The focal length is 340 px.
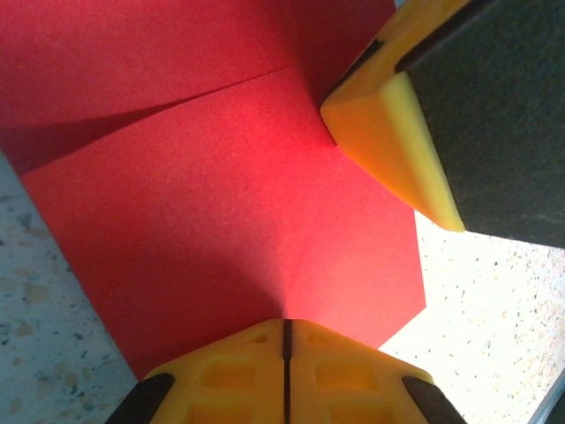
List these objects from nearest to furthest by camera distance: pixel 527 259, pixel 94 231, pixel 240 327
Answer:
pixel 94 231
pixel 240 327
pixel 527 259

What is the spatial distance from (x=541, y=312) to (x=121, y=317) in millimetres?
228

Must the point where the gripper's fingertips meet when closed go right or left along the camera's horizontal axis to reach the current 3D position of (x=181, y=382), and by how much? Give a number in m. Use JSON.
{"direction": "left", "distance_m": 0.019}

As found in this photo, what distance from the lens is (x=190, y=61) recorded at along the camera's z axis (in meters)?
0.067

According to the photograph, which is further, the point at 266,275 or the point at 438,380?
the point at 438,380

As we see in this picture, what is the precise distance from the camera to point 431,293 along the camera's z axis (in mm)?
131

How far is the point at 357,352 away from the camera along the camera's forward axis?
70mm

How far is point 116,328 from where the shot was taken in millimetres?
69

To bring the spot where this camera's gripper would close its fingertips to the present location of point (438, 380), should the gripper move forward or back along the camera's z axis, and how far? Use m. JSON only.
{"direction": "forward", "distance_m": 0.055}

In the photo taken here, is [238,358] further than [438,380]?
No

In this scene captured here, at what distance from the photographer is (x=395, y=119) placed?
54 mm

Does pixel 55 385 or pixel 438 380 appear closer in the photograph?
pixel 55 385

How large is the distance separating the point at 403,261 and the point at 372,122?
7.0 centimetres

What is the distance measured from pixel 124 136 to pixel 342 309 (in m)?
0.077

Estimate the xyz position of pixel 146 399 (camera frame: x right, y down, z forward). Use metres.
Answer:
(-0.021, 0.030, 0.054)

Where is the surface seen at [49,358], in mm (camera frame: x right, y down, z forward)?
(-44, 28, 65)

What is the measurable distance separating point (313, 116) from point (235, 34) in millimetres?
26

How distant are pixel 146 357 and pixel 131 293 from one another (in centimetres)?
1.6

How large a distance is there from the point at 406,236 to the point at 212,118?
77 millimetres

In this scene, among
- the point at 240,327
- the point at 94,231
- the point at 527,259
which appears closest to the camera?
the point at 94,231

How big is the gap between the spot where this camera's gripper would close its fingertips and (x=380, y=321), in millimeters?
40

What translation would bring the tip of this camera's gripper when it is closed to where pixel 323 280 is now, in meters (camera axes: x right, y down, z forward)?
(0.010, -0.015, 0.005)

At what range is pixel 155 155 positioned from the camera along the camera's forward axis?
2.62 inches

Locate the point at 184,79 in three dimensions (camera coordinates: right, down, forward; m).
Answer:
(-0.019, -0.026, 0.067)

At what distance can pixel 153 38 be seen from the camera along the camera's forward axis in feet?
0.207

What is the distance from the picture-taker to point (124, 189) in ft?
0.212

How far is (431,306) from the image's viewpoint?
133mm
